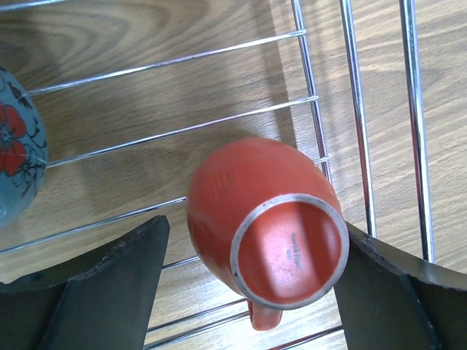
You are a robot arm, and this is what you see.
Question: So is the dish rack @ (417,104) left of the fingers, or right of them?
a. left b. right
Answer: b

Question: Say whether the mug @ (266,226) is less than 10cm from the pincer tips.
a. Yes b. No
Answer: a

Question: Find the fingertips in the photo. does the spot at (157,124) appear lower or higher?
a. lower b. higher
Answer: b

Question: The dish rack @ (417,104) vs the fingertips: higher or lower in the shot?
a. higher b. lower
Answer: a

